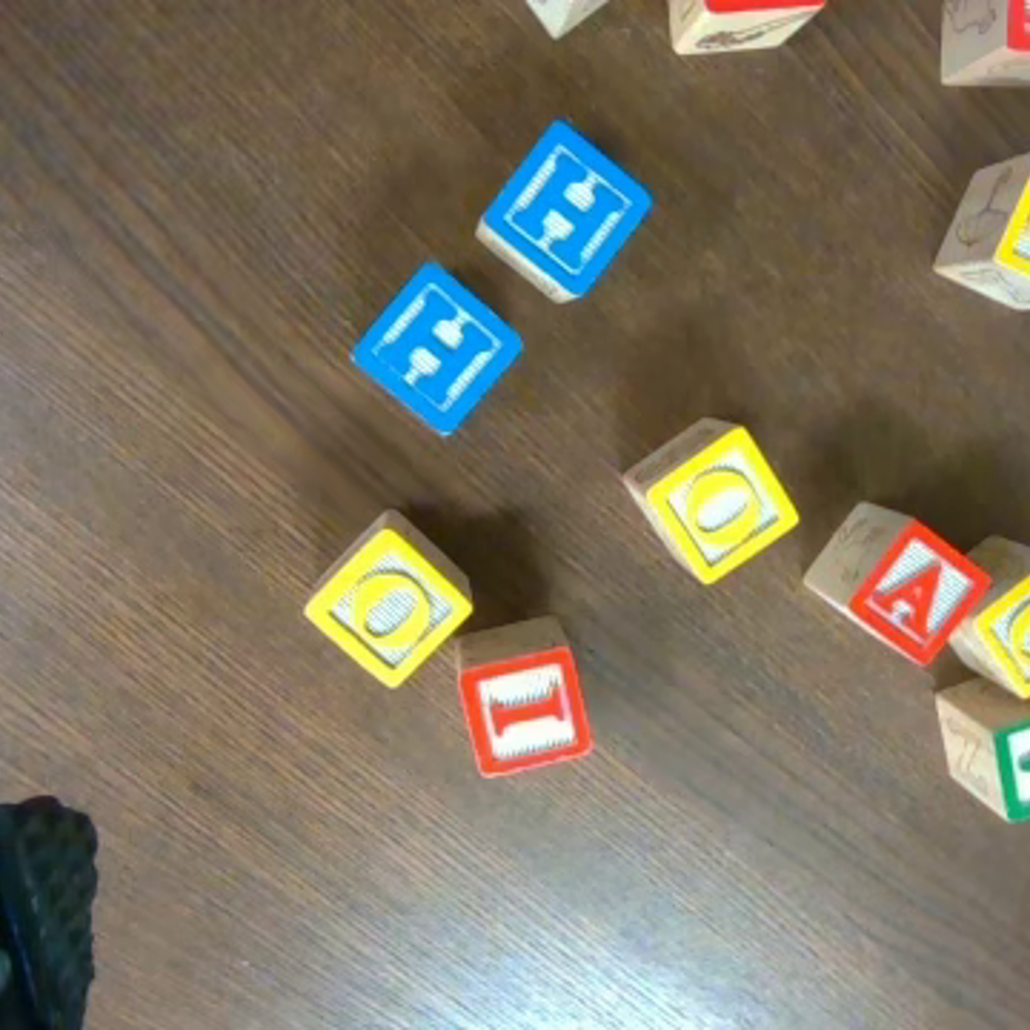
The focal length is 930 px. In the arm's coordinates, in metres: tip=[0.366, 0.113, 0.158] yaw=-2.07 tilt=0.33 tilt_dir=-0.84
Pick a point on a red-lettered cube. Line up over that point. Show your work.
Red-lettered cube: pixel (522, 685)
Going straight down, the gripper lands at: (478, 552)
Offset right in the image ≈ 0.010 m
Offset up in the image ≈ -0.029 m
Image right, in the arm's axes = (cos(yaw), sin(yaw)) = (cos(-2.07), sin(-2.07)) = (-0.479, -0.878)
Image up, in the arm's axes = (-sin(yaw), cos(yaw)) = (0.878, -0.479)
Move = offset right · image right + offset up · image up = 0.010 · (-0.479, -0.878) + (-0.029) · (0.878, -0.479) = (-0.030, 0.005) m
Target = tip + move = (0.366, 0.113) + (-0.030, 0.005) = (0.336, 0.118) m
Length of the move = √((-0.030)² + 0.005²) = 0.030 m
Lined up to begin with (within 0.02 m)? 0.030 ≥ 0.02, so no
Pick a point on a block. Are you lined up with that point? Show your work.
Block: pixel (393, 599)
Going straight down, the gripper lands at: (478, 552)
Offset right in the image ≈ -0.022 m
Offset up in the image ≈ -0.006 m
Image right, in the arm's axes = (cos(yaw), sin(yaw)) = (cos(-2.07), sin(-2.07)) = (-0.479, -0.878)
Image up, in the arm's axes = (-sin(yaw), cos(yaw)) = (0.878, -0.479)
Move = offset right · image right + offset up · image up = -0.022 · (-0.479, -0.878) + (-0.006) · (0.878, -0.479) = (0.005, 0.022) m
Target = tip + move = (0.366, 0.113) + (0.005, 0.022) = (0.371, 0.135) m
Length of the move = √(0.005² + 0.022²) = 0.023 m
Lined up (within 0.02 m)? 0.023 ≥ 0.02, so no
